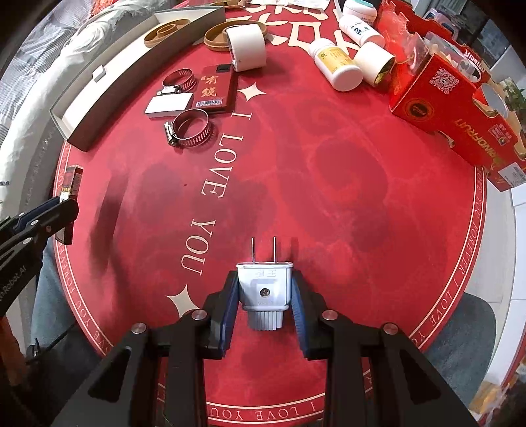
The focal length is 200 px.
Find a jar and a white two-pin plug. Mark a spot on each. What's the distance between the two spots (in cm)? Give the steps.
Jar: at (338, 68), depth ≈ 13.2 cm
White two-pin plug: at (263, 282), depth ≈ 10.8 cm
Difference in the image plane ≈ 18.3 cm
Depth difference = 13.2 - 10.8 = 2.4 cm
Total distance = √(difference in the image plane² + depth difference²) = √(18.3² + 2.4²) = 18.5 cm
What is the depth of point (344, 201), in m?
0.14
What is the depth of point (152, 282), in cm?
13.7
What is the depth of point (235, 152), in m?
0.15
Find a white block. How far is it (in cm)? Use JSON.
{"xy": [163, 105], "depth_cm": 15.2}
